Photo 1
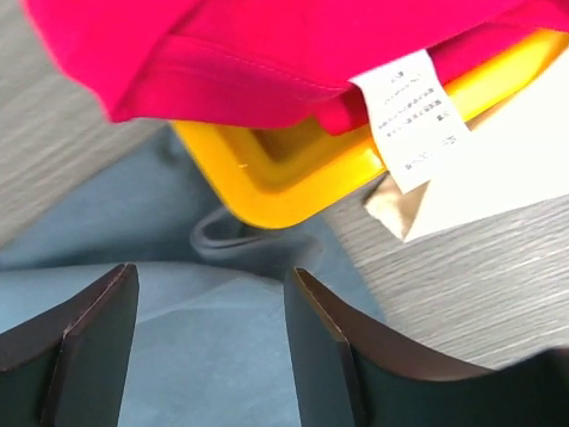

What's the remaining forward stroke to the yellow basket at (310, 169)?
3.0 centimetres.

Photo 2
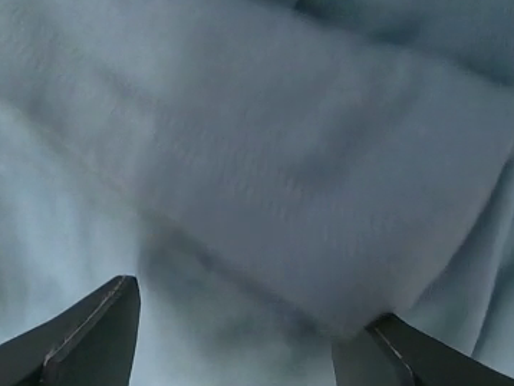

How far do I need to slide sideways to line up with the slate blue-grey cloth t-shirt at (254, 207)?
Right 0.6 centimetres.

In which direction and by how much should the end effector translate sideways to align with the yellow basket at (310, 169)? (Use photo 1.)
Right 3.4 centimetres.

